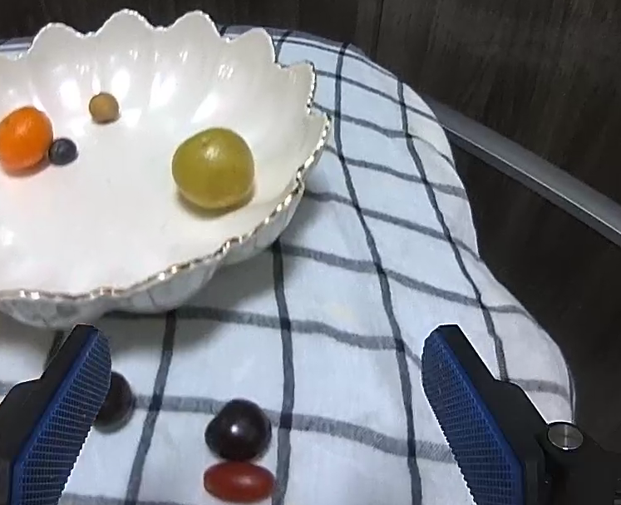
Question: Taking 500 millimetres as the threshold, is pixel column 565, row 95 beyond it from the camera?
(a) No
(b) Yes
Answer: a

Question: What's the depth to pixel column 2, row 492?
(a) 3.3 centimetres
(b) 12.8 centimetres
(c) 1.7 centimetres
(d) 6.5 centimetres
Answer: d

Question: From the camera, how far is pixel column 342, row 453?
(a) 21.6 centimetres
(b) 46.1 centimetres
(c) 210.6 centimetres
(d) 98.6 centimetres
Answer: a

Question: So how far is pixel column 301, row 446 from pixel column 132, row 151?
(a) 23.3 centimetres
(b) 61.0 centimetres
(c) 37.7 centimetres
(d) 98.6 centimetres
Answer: a

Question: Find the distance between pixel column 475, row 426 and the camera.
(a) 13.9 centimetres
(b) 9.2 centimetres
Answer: b

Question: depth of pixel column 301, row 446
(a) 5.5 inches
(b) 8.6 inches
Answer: b

